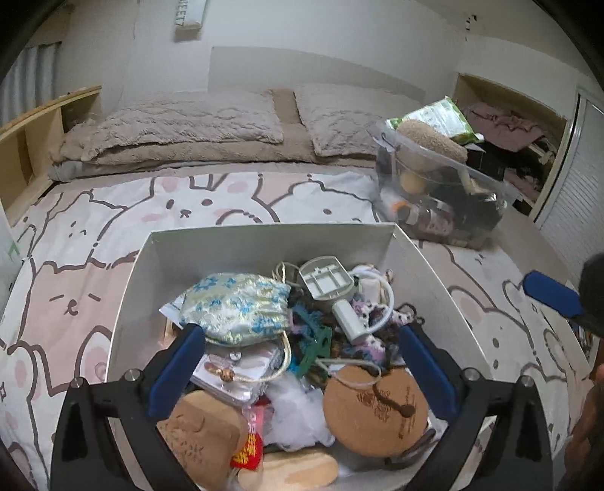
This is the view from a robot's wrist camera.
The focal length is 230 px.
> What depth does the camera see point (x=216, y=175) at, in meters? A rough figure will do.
Somewhere near 0.53 meters.
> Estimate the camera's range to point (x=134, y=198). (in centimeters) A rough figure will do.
Its depth is about 43 centimeters.
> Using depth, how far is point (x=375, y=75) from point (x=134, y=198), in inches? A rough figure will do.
My estimate is 47 inches.
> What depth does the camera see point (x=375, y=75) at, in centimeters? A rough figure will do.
Approximately 87 centimeters.
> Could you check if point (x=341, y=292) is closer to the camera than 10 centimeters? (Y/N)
N
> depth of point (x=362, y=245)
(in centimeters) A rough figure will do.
Depth: 30 centimeters.
